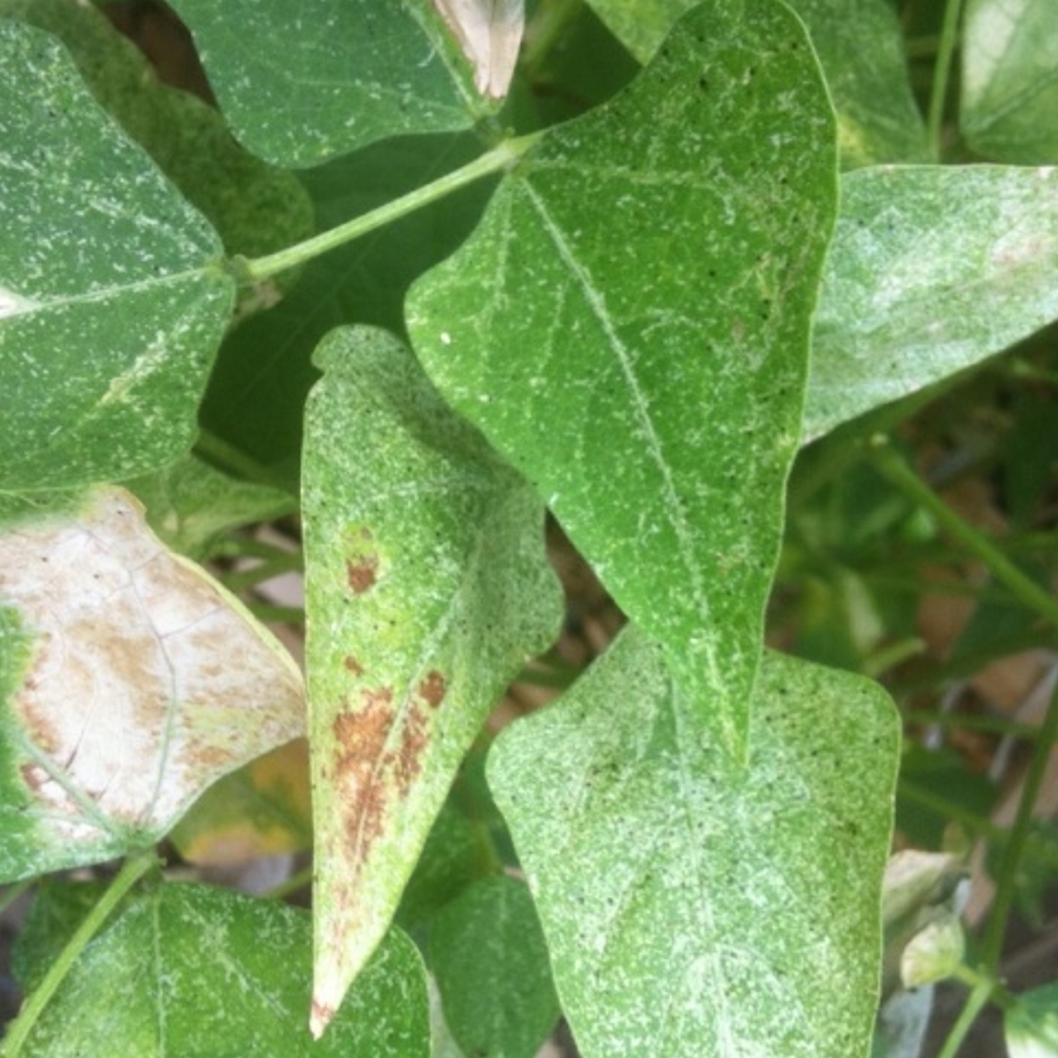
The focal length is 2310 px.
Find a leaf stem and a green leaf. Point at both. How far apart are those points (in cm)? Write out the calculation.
Leaf stem: pixel (383, 214), depth: about 23.5 cm
Green leaf: pixel (657, 332), depth: about 21.3 cm
Difference in the image plane: about 3.1 cm
Depth difference = 23.5 - 21.3 = 2.2 cm
Distance = sqrt(difference in the image plane^2 + depth difference^2) = sqrt(3.1^2 + 2.2^2) = 3.8 cm
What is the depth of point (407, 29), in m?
0.244
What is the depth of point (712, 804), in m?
0.246
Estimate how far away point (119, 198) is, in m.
0.235
